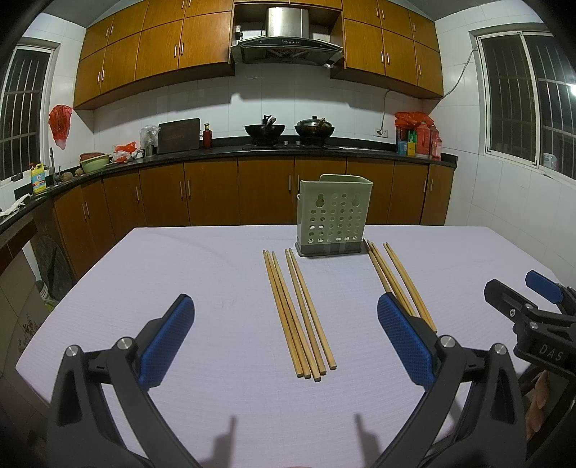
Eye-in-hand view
Which has the larger distance to the camera, pixel (358, 170) or pixel (346, 282)?
Pixel (358, 170) is farther.

How much distance separates the camera from pixel (437, 309)?
It's about 271 millimeters away.

Quick one: depth of pixel (348, 362)?
The camera is 208 millimeters from pixel (348, 362).

